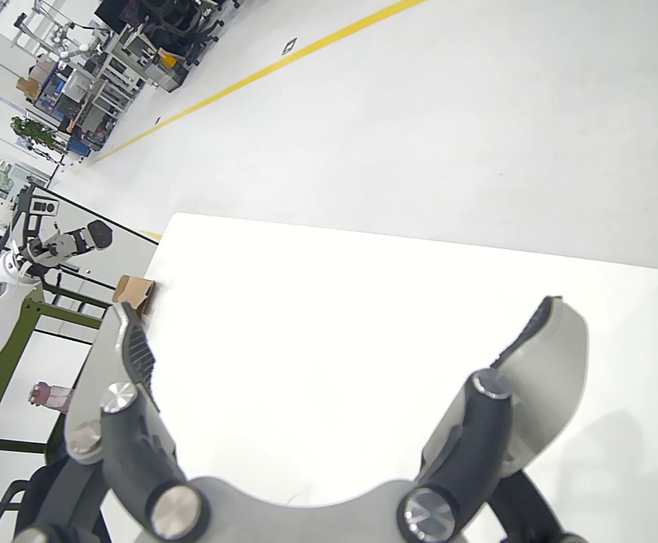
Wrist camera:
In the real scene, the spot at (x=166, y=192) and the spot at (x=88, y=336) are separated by 171.7 cm, point to point.
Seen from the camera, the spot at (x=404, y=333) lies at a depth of 32.3 cm.
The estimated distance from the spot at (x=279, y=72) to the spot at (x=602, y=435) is 264.3 cm.
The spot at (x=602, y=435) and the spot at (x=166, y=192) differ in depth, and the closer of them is the spot at (x=602, y=435).
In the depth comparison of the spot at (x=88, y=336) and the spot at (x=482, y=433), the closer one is the spot at (x=482, y=433).
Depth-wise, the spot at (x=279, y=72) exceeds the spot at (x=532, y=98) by 128.2 cm.
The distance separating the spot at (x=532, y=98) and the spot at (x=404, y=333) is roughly 108.7 cm.
